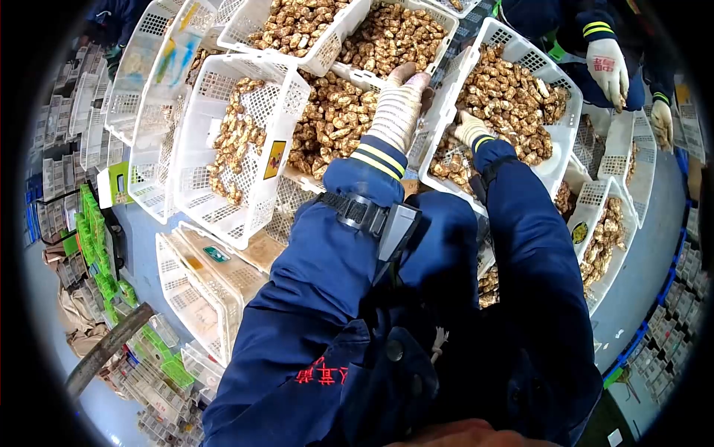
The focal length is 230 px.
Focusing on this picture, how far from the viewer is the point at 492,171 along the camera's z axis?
0.388m

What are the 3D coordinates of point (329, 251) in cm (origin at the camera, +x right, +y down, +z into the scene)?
(-4.2, 3.3, 23.9)

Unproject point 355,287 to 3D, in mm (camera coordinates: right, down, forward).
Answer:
(-16, 77, 254)

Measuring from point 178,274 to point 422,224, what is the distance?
1080 millimetres

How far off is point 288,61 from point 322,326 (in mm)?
509

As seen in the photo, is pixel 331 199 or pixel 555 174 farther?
pixel 555 174

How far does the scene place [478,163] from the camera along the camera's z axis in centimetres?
42.2

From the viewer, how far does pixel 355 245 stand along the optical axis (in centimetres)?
24.9

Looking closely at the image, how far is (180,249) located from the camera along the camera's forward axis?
615 mm

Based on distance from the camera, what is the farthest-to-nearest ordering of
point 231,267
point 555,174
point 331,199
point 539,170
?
1. point 231,267
2. point 539,170
3. point 555,174
4. point 331,199

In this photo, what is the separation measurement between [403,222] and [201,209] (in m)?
0.663

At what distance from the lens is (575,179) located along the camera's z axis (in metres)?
0.636

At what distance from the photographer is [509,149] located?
1.222 ft

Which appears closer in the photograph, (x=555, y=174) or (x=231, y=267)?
(x=555, y=174)

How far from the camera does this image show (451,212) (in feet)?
1.320

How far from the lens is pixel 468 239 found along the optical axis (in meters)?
0.398

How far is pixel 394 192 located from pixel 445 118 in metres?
0.269

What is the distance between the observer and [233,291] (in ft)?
1.948

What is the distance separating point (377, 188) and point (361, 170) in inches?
0.98

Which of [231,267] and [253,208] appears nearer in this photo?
[253,208]

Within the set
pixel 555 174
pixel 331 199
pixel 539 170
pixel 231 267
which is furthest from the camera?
pixel 231 267

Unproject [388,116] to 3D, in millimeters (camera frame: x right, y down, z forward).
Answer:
(22, -122, 246)

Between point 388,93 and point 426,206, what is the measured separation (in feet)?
0.748
